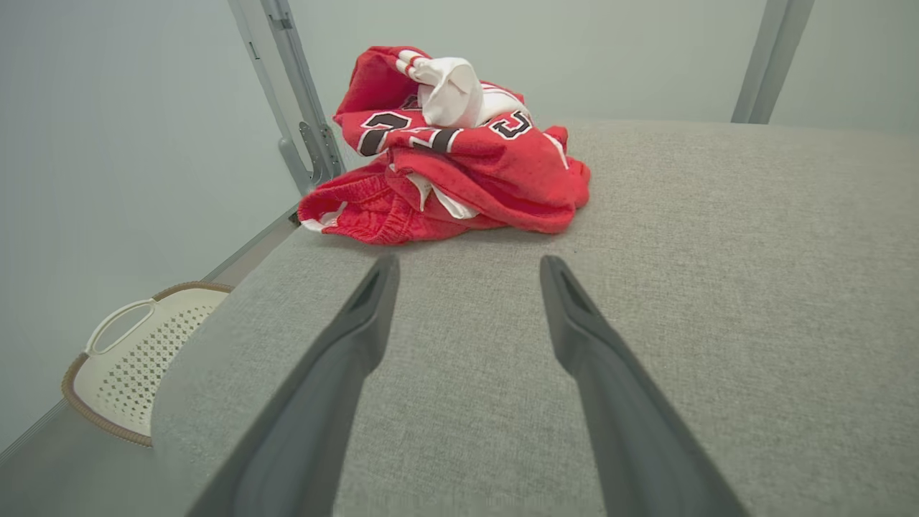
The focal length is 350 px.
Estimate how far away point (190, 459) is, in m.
0.20
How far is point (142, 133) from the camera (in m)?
0.61
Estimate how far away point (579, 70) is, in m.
0.70
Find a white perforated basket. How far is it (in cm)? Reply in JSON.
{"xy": [133, 355], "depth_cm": 54.6}
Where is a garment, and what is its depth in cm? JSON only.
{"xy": [452, 151], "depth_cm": 23.6}
